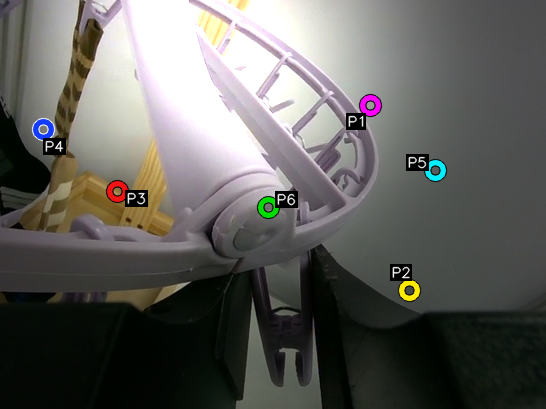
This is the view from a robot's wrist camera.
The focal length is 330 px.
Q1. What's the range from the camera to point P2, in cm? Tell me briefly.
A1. It's 67.0cm away.

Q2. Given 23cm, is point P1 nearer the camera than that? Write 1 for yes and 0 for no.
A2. 0

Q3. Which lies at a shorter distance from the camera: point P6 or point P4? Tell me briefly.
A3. The nearer one is point P6.

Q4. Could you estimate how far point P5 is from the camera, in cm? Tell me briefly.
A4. Close to 53.4cm.

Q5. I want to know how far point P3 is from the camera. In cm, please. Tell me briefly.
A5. Close to 57.8cm.

